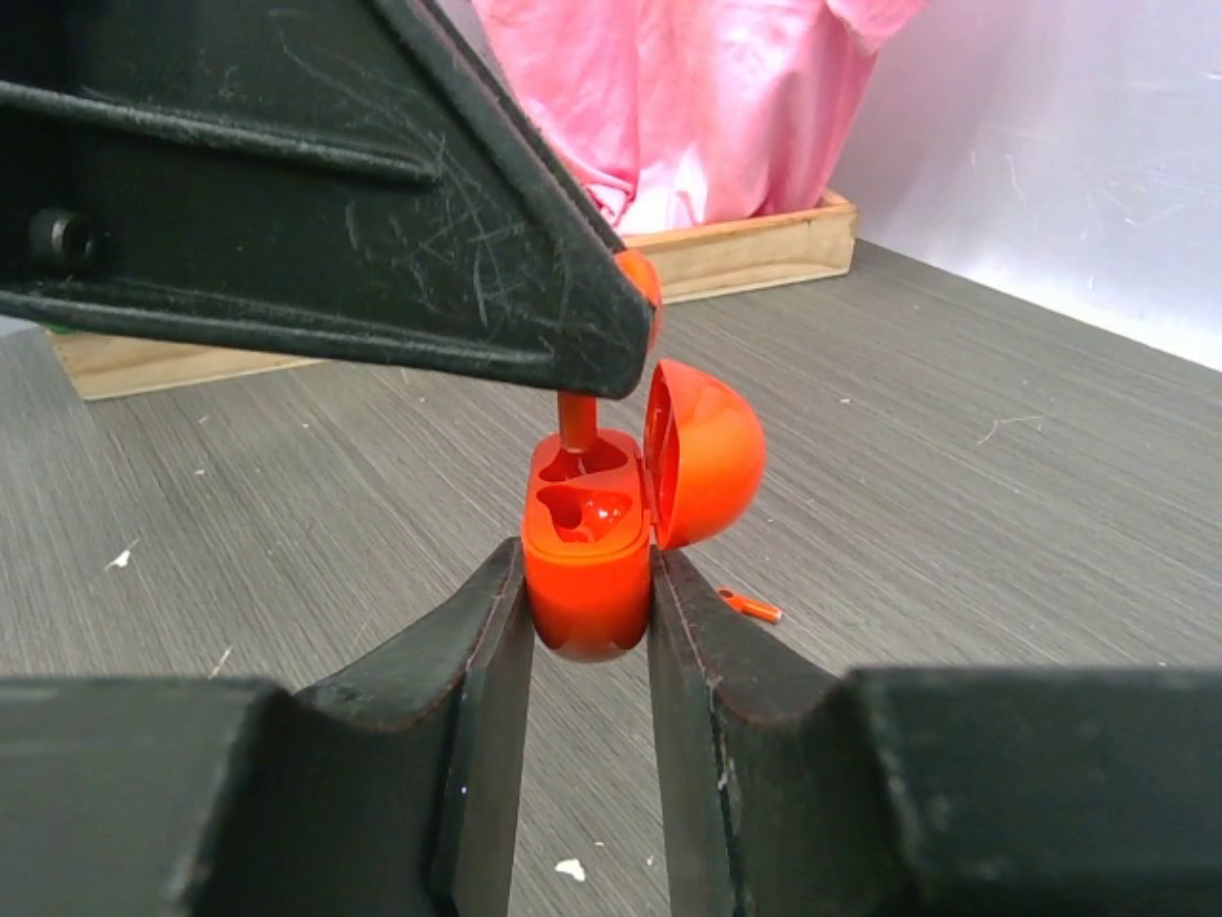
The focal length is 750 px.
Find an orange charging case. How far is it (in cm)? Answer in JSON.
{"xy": [604, 501], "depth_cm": 12.0}
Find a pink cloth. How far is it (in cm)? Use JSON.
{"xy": [694, 113], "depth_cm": 56.1}
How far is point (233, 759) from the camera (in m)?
0.04
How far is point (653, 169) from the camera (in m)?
0.66
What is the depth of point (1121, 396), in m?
0.46
